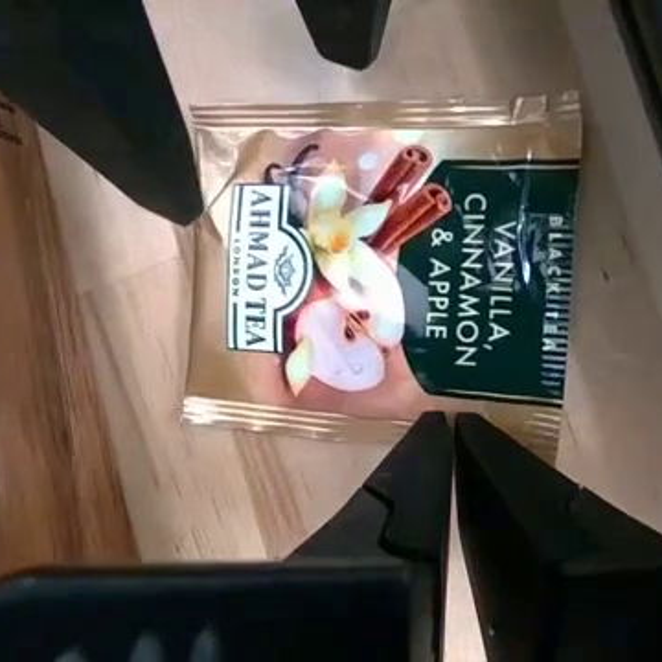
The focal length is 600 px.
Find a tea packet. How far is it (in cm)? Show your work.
Location: (385, 230)
Edge pixels: (196, 267), (571, 275)
Size in pixels = √((571 - 196)² + (275 - 267)²) = 375 px
True size ≈ 7.3 cm
Depth = focal length × true size / size in pixels = 600 × 7.3 / 375 = 11.7 cm
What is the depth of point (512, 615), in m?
0.069
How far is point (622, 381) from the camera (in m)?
0.103
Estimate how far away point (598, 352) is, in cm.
10.4
